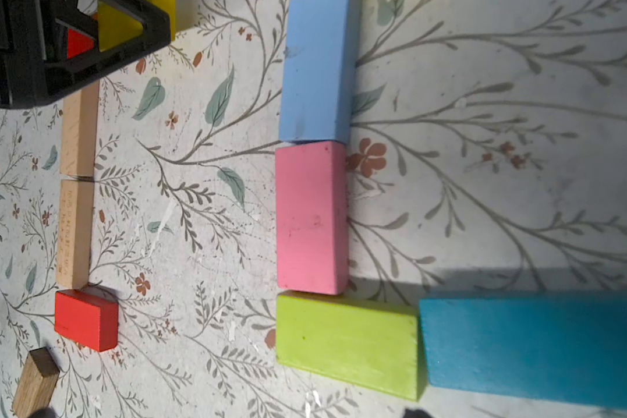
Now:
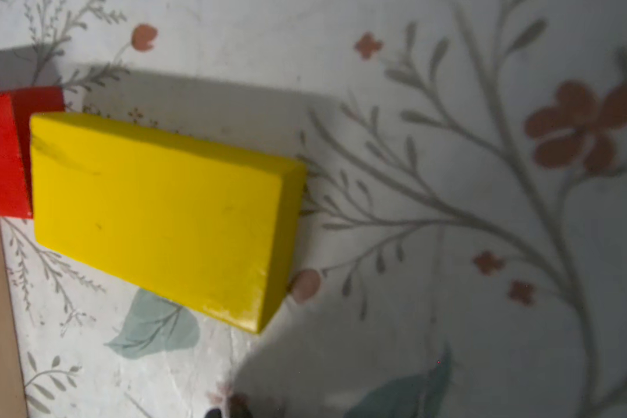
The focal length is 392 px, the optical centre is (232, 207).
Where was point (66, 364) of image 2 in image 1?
[114, 136]
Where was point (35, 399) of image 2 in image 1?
[97, 163]
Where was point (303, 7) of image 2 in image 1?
out of view
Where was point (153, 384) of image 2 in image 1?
[146, 128]
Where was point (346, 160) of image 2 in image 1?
[210, 9]
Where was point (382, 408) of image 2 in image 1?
[218, 97]
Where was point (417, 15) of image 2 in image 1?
out of view
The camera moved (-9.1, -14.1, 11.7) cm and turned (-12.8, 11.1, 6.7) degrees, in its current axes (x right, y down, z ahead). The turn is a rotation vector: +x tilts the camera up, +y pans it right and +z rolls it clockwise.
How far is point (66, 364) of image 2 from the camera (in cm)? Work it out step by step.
In image 1: (114, 136)
Lens distortion: small, but non-square pixels can throw off triangulation
Estimated depth ≈ 12.8 cm
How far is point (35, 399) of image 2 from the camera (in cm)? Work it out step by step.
In image 1: (97, 163)
Lens distortion: small, but non-square pixels can throw off triangulation
Estimated depth ≈ 14.1 cm
